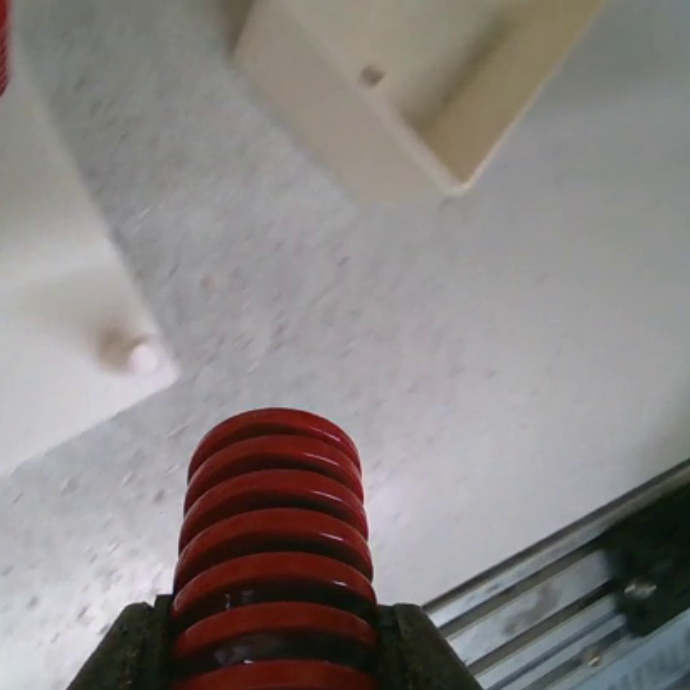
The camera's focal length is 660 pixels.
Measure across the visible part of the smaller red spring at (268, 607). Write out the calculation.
Real size ≈ 2.7 cm
Edges: (172, 609), (374, 606)
Size in the image = √((374 − 172)² + (609 − 606)²) = 202 px
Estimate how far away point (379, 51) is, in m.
0.317
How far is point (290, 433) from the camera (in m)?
0.107
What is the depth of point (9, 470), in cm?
25.5
